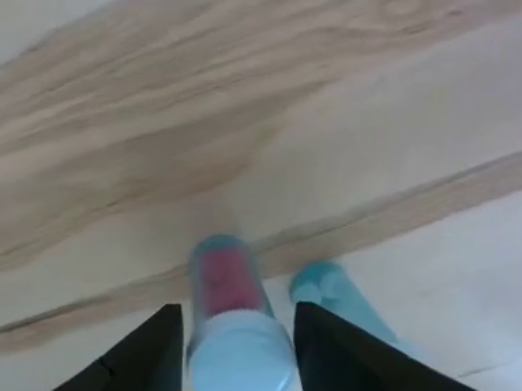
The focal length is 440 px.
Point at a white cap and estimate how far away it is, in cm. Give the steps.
Location: (240, 350)
Endpoints: (188, 361), (295, 361)
Span in pixels = 295 − 188 = 107 px
True span ≈ 2.4 cm
Distance from the camera = focal length × true span ÷ span in pixels = 440 × 2.4 ÷ 107 = 9.9 cm
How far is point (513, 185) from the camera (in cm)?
15.4
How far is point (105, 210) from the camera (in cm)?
15.1
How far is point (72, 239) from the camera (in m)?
0.154
